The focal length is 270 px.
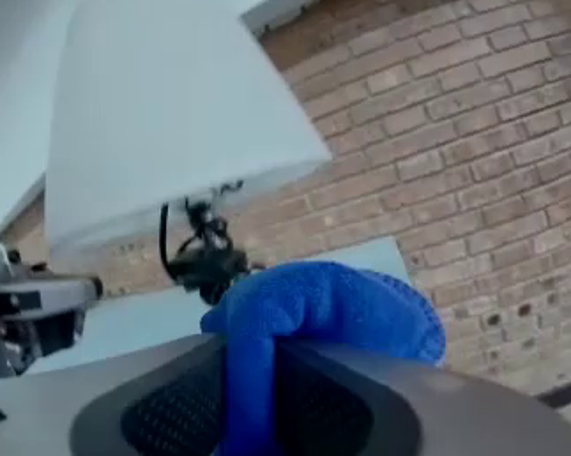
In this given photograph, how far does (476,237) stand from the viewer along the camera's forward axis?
64.8 centimetres

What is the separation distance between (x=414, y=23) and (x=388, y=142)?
0.34 metres

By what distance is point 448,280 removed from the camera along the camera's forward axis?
2.255 ft

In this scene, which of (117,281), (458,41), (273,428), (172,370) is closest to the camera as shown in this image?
(172,370)

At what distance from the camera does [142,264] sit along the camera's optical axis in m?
1.01

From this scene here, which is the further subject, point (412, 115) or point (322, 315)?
point (412, 115)

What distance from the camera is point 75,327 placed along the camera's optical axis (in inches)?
9.59

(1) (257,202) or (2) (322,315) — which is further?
(1) (257,202)

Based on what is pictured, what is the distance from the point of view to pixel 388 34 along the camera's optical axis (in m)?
0.61

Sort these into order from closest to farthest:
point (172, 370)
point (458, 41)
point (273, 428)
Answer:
point (172, 370) < point (273, 428) < point (458, 41)

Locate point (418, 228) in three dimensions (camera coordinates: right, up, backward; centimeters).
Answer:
(35.4, -0.5, -69.0)

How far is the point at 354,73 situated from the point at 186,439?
0.79m

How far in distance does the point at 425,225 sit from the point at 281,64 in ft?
1.98

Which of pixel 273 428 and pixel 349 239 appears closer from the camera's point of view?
pixel 273 428

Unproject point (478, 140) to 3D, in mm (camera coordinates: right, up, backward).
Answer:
(501, 214, -603)

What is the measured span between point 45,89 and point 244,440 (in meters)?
1.55

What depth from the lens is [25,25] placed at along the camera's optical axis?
0.86 meters

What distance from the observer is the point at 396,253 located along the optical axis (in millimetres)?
562

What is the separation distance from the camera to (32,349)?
212mm

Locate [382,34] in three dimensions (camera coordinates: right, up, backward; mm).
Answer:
(279, 515, -611)

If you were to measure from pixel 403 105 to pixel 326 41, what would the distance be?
0.920 ft

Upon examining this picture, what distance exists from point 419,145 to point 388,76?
0.20 metres

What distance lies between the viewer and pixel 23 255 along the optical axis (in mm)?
1427
